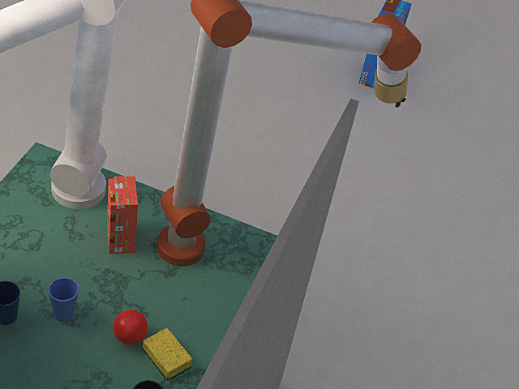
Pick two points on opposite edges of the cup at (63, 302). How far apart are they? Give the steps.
Actual size: about 10.2 cm
Endpoints: (63, 277), (63, 321)
Size in the image = 321 - 277 = 44 px
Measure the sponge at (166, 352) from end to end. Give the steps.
Actual size: about 10.7 cm
Endpoints: (153, 335), (181, 372)
Size in the image = sqrt((181 - 153)^2 + (372 - 335)^2) = 46 px
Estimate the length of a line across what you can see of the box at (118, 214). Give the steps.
Actual size: about 7.1 cm
Endpoints: (107, 214), (137, 214)
Size in the image = 137 - 107 = 30 px
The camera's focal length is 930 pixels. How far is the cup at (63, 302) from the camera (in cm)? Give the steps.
Depth = focal length * actual size / size in the image = 930 * 10.2 / 44 = 215.6 cm
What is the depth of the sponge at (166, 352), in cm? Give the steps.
Depth = focal length * actual size / size in the image = 930 * 10.7 / 46 = 216.3 cm
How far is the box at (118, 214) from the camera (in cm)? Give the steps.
Depth = focal length * actual size / size in the image = 930 * 7.1 / 30 = 220.1 cm
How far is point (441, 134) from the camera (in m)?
3.80
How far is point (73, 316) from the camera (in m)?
2.17
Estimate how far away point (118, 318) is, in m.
2.11
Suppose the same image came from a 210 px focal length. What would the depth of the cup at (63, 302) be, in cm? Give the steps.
Depth = focal length * actual size / size in the image = 210 * 10.2 / 44 = 48.7 cm
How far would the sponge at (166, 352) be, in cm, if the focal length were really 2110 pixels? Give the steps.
Depth = focal length * actual size / size in the image = 2110 * 10.7 / 46 = 490.8 cm
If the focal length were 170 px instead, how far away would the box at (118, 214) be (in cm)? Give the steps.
Depth = focal length * actual size / size in the image = 170 * 7.1 / 30 = 40.2 cm
